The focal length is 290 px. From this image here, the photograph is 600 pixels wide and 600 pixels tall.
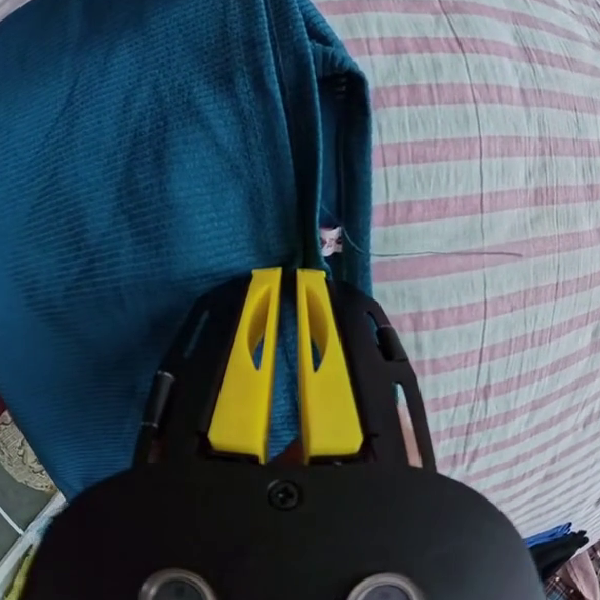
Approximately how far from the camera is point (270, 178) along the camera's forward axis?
165 mm

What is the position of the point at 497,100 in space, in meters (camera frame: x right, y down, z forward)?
(0.155, -0.148, 0.155)

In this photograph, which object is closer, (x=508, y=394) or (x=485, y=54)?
(x=485, y=54)

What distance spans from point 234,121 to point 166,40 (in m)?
0.09

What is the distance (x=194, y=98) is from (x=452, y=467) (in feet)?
1.31

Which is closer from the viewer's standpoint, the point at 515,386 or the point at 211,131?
the point at 211,131

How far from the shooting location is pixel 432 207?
0.596 feet

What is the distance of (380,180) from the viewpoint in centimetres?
17.6

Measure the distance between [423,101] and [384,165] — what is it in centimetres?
5.8

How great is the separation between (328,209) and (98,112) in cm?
19.0

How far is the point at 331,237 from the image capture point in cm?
17.9

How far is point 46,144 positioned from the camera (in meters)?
0.15

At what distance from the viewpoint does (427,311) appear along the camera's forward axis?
204 millimetres

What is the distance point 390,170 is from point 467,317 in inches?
4.99

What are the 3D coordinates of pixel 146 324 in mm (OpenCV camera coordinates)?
(-114, 20, 196)

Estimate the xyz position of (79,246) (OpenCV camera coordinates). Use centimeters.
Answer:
(-16.9, -3.8, 17.8)

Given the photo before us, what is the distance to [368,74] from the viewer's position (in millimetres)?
155

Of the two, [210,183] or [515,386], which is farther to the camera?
[515,386]

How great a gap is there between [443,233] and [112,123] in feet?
0.84

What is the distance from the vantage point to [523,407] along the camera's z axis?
0.763ft

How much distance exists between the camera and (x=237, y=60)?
0.466 ft
